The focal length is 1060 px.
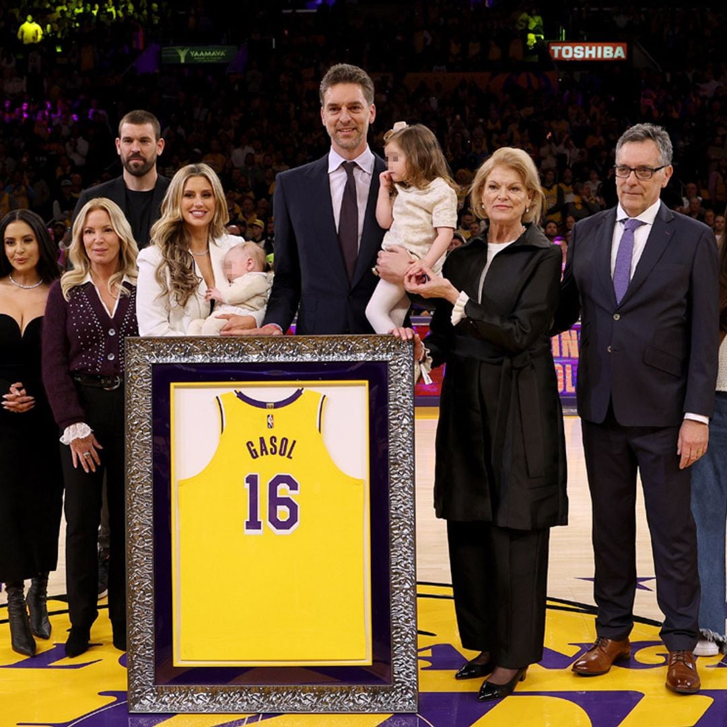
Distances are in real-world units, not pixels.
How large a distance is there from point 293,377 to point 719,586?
1811 millimetres

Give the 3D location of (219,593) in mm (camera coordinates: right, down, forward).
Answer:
(-456, 726, 3340)

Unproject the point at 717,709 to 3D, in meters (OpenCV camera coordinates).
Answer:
(1.12, 1.10, 3.36)

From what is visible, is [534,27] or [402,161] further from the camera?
[534,27]

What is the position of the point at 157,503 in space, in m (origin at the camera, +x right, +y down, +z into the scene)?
(-0.65, 0.44, 3.34)

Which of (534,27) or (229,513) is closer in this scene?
(229,513)

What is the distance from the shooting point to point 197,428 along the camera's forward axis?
3.34 m

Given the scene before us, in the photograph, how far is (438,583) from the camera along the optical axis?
4.80 meters

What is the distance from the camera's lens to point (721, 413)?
3.87 meters

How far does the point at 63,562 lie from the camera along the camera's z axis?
5359 mm

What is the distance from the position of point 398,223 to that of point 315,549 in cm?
113

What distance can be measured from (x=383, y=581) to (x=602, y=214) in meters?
1.55

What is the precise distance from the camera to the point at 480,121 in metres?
14.8

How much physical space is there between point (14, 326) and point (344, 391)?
4.81ft

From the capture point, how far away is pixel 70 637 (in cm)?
392

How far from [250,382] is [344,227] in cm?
70

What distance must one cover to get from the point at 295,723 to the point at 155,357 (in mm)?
1205

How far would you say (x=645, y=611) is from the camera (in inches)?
173

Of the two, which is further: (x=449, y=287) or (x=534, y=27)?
(x=534, y=27)

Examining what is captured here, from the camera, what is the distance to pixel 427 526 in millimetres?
5777

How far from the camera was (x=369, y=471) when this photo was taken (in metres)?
3.33
